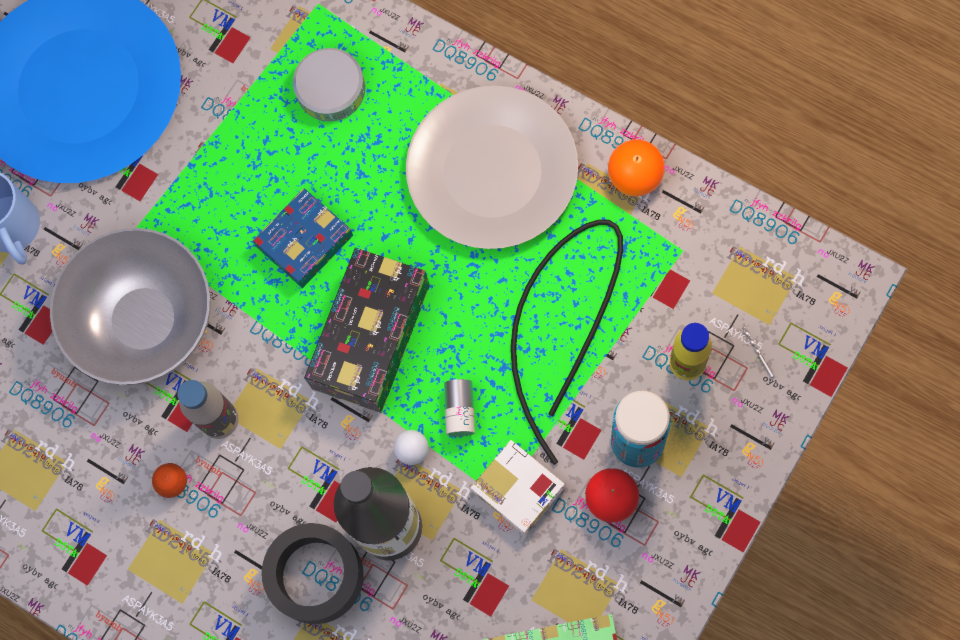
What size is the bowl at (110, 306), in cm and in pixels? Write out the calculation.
True span: about 18.3 cm
Endpoints: (50, 306), (209, 306)
Apparent span = 209 - 50 = 159 px
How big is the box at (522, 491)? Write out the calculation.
True span: about 8.1 cm
Endpoints: (490, 464), (545, 510)
Apparent span = sqrt((545 - 490)^2 + (510 - 464)^2) = 72 px
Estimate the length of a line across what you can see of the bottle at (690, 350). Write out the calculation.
True span: about 3.9 cm
Endpoints: (673, 347), (708, 355)
Apparent span = sqrt((708 - 673)^2 + (355 - 347)^2) = 36 px
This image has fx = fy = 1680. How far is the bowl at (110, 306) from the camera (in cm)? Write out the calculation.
Depth = focal length * true span / apparent span = 1680 * 18.3 / 159 = 193.4 cm
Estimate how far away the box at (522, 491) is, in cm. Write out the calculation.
Depth = focal length * true span / apparent span = 1680 * 8.1 / 72 = 189.0 cm
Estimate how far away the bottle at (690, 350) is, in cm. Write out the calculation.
Depth = focal length * true span / apparent span = 1680 * 3.9 / 36 = 182.0 cm
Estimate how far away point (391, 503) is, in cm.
171.3
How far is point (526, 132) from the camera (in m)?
2.027
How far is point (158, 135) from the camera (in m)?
2.044
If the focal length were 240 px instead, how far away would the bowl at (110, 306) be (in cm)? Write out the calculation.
Depth = focal length * true span / apparent span = 240 * 18.3 / 159 = 27.6 cm
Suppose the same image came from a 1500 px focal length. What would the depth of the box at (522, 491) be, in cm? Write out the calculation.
Depth = focal length * true span / apparent span = 1500 * 8.1 / 72 = 168.8 cm
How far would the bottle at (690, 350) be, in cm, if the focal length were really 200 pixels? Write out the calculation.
Depth = focal length * true span / apparent span = 200 * 3.9 / 36 = 21.7 cm
